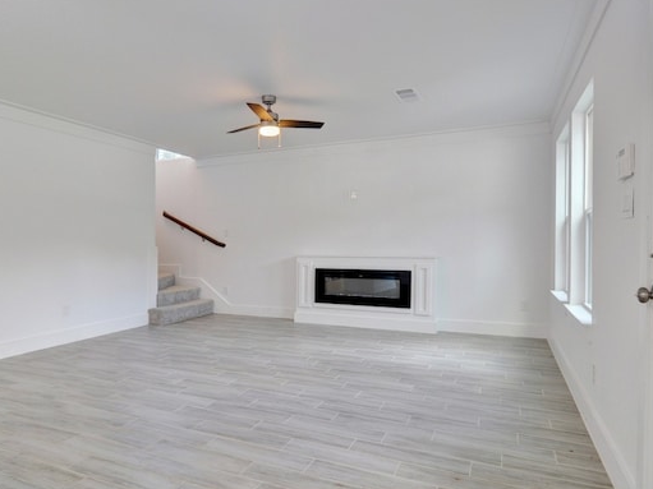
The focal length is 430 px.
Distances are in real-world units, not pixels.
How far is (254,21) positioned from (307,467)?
2676mm

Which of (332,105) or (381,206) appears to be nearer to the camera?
(332,105)

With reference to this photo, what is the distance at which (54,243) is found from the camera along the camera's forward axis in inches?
183

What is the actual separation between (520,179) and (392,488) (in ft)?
14.5

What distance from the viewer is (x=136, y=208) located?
18.9 ft

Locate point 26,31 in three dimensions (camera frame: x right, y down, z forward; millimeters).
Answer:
(-2030, -1442, 2739)

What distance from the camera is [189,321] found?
6.23m

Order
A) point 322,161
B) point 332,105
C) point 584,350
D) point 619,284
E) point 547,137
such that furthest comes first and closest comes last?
point 322,161 > point 547,137 > point 332,105 > point 584,350 > point 619,284

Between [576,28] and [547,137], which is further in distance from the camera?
[547,137]

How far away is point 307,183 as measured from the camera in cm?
644

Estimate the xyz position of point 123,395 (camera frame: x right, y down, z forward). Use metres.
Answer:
(-1.55, 1.15, 3.16)

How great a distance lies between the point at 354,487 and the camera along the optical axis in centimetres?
206

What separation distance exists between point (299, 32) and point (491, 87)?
2.08 m

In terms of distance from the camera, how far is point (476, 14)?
2743mm

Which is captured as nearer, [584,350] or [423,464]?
[423,464]

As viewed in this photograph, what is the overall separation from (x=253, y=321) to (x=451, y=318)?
278 centimetres

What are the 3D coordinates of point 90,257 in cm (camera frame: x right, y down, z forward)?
(-293, 16, 509)

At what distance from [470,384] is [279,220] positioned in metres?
3.90

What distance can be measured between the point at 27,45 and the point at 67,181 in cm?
218

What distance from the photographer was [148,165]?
5.98 meters

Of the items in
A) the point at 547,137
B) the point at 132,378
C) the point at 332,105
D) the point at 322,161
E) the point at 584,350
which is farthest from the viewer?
the point at 322,161

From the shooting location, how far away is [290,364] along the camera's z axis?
4.06 metres

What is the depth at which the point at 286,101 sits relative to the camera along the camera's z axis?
4239 millimetres
